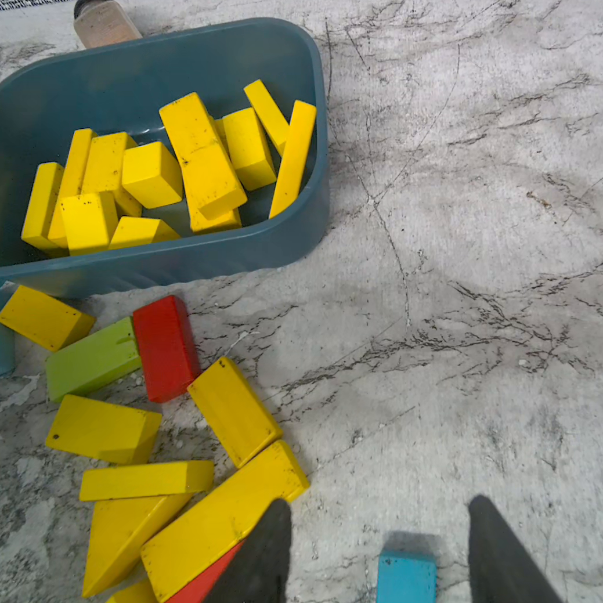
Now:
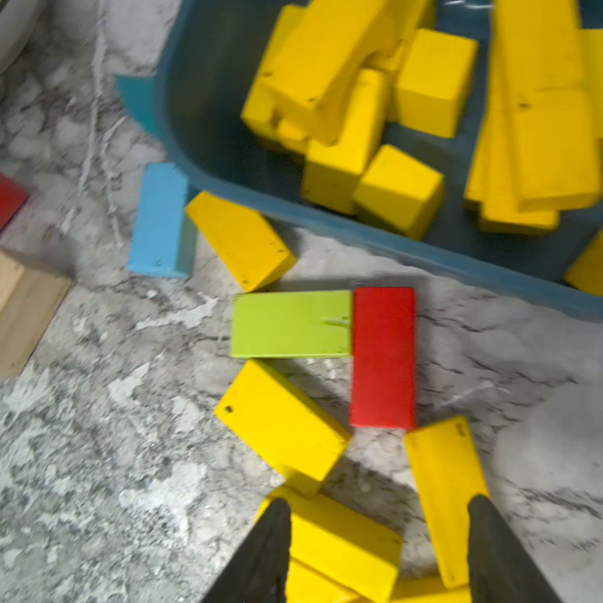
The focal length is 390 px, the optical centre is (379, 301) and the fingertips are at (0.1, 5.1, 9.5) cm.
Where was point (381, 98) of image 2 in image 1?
[117, 194]
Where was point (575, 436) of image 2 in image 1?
[305, 338]
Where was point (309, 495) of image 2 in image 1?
[129, 462]
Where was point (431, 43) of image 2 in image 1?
[134, 152]
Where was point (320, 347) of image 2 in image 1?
[116, 361]
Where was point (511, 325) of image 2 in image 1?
[249, 292]
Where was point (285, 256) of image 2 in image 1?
[79, 316]
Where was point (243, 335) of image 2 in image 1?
[57, 380]
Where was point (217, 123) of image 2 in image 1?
[6, 250]
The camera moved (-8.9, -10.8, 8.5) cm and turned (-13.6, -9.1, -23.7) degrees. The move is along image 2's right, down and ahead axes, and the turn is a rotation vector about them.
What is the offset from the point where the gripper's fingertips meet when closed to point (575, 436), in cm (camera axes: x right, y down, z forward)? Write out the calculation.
Same point in image 1: (305, 338)
Lens distortion: small
Corrected for the turn = (305, 338) rotated by (13.6, 9.1, 23.7) degrees = (376, 227)
Disparity in y = 227 − 436 = -209 px
Pixels from centre = 227 − 301 = -74 px
Depth = (focal length × move down − pixels from centre × move ahead) / disparity = (390 × (-10.8) − (-74) × 8.5) / (-209) = (-4212 − (-629)) / (-209) = -3583 / (-209) = 17.1 cm
Right of the camera ≈ 8.6 cm
Down from the camera ≈ 5.5 cm
From the fingertips = (right, down, depth) − fingertips = (8.6, 5.5, 17.1) − (0.1, 5.1, 9.5) = (8.5, 0.4, 7.6) cm
Between the fingers? no
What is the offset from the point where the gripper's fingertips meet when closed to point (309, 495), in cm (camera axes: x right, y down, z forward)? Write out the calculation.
Same point in image 1: (129, 462)
Lens distortion: small
Corrected for the turn = (129, 462) rotated by (13.6, 9.1, 23.7) degrees = (195, 269)
Disparity in y = 269 − 495 = -226 px
Pixels from centre = 269 − 301 = -32 px
Depth = (focal length × move down − pixels from centre × move ahead) / disparity = (390 × (-10.8) − (-32) × 8.5) / (-226) = (-4212 − (-272)) / (-226) = -3940 / (-226) = 17.4 cm
Right of the camera ≈ -3.1 cm
Down from the camera ≈ 8.1 cm
From the fingertips = (right, down, depth) − fingertips = (-3.1, 8.1, 17.4) − (0.1, 5.1, 9.5) = (-3.2, 3.0, 7.9) cm
Between the fingers? no
